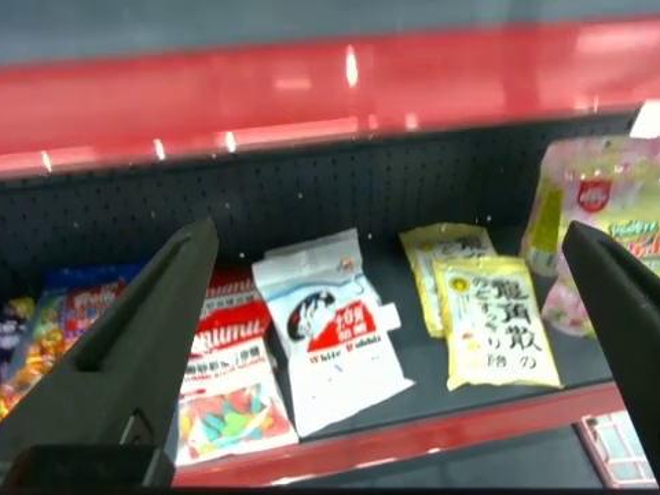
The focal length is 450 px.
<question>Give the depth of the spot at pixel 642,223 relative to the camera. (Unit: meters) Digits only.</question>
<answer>0.472</answer>
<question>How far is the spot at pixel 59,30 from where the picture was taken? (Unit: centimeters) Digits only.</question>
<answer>20.6</answer>
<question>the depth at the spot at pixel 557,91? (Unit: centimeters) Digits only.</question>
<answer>20.8</answer>
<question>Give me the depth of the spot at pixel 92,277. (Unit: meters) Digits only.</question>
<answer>0.634</answer>
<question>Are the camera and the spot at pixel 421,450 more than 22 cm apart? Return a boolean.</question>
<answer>True</answer>
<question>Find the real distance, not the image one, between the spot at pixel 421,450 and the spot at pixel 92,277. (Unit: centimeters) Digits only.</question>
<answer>48.5</answer>
